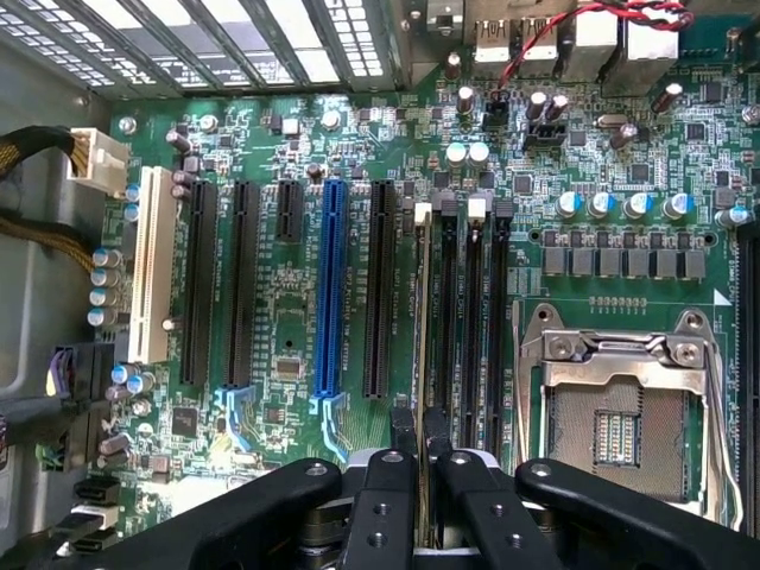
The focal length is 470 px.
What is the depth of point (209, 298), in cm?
20.8
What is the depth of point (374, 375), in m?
0.192
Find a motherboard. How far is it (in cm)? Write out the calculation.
Location: (511, 258)
Opposite edges: (99, 288), (736, 278)
Size in the image = √((736 − 99)² + (288 − 278)²) = 637 px
Real size ≈ 26.8 cm
Distance = focal length × real size / size in the image = 470 × 26.8 / 637 = 19.8 cm
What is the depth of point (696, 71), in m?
0.186
